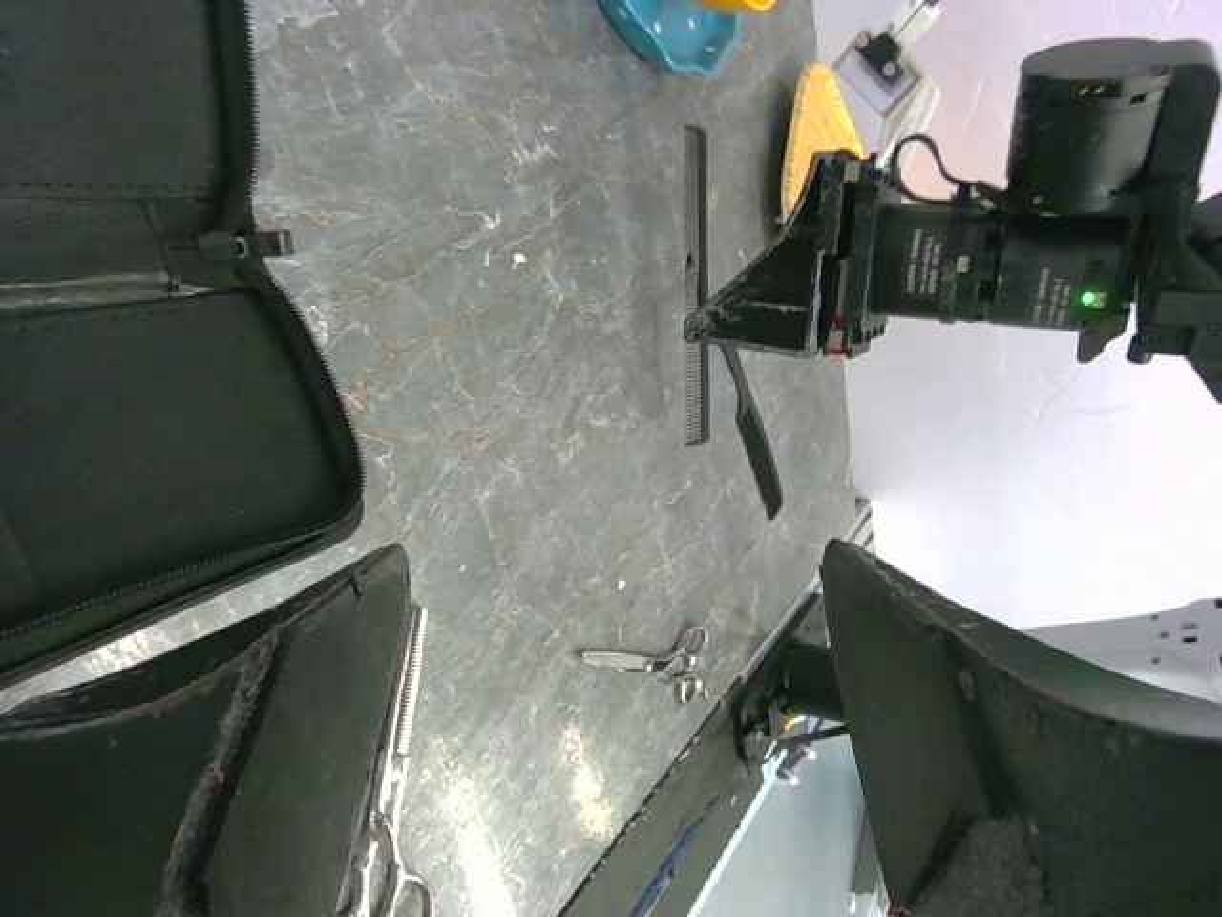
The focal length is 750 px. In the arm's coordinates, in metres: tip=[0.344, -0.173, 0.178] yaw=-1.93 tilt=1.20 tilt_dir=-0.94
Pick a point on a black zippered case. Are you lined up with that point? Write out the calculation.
Black zippered case: at (180, 459)
Spot straight below the gripper: (237, 527)
Offset right in the image ~ -0.015 m
Offset up in the image ~ 0.021 m
Image right, in the arm's axes = (cos(yaw), sin(yaw)) = (cos(-1.93), sin(-1.93)) = (-0.352, -0.936)
Image up, in the arm's axes = (-sin(yaw), cos(yaw)) = (0.936, -0.352)
Move = offset right * image right + offset up * image up = -0.015 * (-0.352, -0.936) + 0.021 * (0.936, -0.352) = (0.025, 0.007) m
Goal = tip + move = (0.344, -0.173) + (0.025, 0.007) = (0.369, -0.166) m
Distance to move = sqrt(0.025**2 + 0.007**2) = 0.026 m
Lined up (within 0.02 m)? 0.026 >= 0.02, so no
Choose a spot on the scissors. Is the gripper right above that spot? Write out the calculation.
Scissors: at (673, 667)
Spot straight below the gripper: (237, 527)
Offset right in the image ~ 0.319 m
Offset up in the image ~ -0.115 m
Image right, in the arm's axes = (cos(yaw), sin(yaw)) = (cos(-1.93), sin(-1.93)) = (-0.352, -0.936)
Image up, in the arm's axes = (-sin(yaw), cos(yaw)) = (0.936, -0.352)
Move = offset right * image right + offset up * image up = 0.319 * (-0.352, -0.936) + (-0.115) * (0.936, -0.352) = (-0.220, -0.258) m
Goal = tip + move = (0.344, -0.173) + (-0.220, -0.258) = (0.124, -0.431) m
Distance to move = sqrt((-0.220)**2 + (-0.258)**2) = 0.339 m
Lined up (within 0.02 m)? 0.339 >= 0.02, so no
